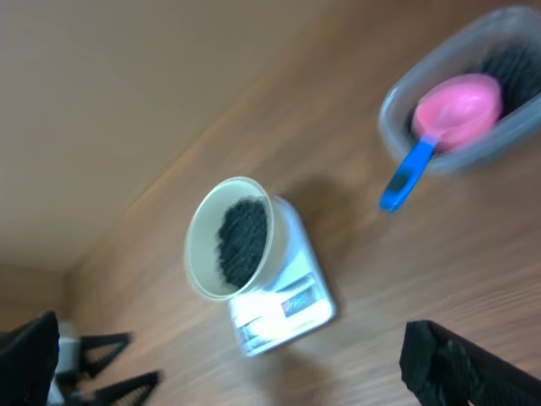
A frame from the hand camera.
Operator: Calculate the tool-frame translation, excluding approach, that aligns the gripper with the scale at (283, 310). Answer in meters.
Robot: right 0.063 meters; down 0.274 meters
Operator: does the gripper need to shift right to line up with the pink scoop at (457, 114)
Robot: yes
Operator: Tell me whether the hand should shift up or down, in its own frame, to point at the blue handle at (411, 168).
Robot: down
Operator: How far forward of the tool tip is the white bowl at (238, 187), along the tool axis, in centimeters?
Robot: 42.9 centimeters
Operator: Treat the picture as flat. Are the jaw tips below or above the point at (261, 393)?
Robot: above
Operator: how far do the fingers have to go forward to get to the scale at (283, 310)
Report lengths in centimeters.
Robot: 32.6 centimeters
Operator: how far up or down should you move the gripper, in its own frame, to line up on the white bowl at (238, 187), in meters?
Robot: down 0.133 meters
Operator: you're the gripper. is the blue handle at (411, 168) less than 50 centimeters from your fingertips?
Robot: yes
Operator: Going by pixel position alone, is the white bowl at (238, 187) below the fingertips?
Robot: no
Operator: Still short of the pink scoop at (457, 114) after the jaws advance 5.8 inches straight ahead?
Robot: yes
